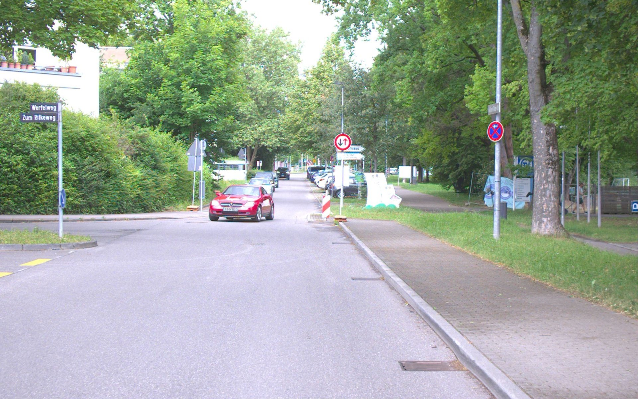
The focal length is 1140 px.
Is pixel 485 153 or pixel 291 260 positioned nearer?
pixel 291 260

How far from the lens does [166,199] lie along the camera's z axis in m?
44.2

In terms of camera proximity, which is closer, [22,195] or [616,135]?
[22,195]

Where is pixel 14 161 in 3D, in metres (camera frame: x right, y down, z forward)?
(-9.40, -1.05, 35.35)

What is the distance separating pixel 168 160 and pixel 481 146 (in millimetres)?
36766

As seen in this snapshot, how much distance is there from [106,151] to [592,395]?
3296 cm

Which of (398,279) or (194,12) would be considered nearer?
(398,279)

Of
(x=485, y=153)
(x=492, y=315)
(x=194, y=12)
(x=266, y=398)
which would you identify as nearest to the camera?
(x=266, y=398)

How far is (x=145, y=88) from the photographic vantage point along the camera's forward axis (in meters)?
62.6

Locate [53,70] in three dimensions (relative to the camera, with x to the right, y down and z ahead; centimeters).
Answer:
(-1105, -522, 4786)

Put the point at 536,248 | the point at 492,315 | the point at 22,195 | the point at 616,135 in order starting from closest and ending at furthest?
1. the point at 492,315
2. the point at 536,248
3. the point at 22,195
4. the point at 616,135

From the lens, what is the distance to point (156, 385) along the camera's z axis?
851 cm

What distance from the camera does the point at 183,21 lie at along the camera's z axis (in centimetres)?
6631

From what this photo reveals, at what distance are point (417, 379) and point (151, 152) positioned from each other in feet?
115

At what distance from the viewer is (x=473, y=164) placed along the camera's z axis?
7647 centimetres

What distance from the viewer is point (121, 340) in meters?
10.8

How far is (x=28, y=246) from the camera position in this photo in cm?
2208

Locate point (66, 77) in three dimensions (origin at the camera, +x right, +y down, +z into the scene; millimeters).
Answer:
(-10504, -4884, 47699)

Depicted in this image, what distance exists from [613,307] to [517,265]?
5510 millimetres

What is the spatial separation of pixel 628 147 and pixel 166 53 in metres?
28.4

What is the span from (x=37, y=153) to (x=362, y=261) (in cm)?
1807

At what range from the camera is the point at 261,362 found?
9.57 metres

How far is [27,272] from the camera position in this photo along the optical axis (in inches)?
694
